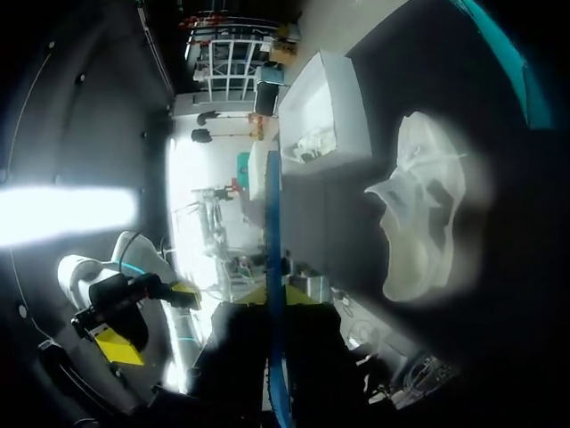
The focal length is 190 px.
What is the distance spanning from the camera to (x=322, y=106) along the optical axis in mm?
531

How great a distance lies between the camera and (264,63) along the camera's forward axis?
9.628ft

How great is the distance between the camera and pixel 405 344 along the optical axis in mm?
698

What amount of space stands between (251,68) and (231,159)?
7.273ft

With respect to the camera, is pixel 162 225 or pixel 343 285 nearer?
pixel 343 285

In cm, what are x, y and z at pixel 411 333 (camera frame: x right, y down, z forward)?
(27.3, 24.2, 25.7)

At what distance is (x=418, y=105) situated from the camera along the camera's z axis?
0.222 metres

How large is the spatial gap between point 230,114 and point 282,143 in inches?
169.62

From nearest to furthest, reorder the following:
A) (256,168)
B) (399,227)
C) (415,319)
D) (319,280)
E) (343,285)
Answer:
1. (399,227)
2. (415,319)
3. (343,285)
4. (256,168)
5. (319,280)

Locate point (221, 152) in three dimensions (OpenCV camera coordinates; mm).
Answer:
(-1391, -1515, 4199)

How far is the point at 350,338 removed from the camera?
1.613m

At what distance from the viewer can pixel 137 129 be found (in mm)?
3075

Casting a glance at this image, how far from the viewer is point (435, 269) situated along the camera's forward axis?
0.188m

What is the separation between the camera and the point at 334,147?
348 mm

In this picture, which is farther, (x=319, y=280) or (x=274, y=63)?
(x=274, y=63)

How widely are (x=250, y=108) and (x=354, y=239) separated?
15.688 ft

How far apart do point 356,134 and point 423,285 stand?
1.056 feet

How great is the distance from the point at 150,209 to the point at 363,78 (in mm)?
4964

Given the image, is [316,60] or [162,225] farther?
[162,225]

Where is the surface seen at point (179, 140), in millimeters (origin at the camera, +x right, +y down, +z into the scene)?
(-2516, -1883, 4004)

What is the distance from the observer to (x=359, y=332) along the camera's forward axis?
1479 millimetres

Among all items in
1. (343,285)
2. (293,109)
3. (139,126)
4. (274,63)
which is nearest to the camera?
(343,285)

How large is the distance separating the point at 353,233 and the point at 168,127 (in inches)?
200.86
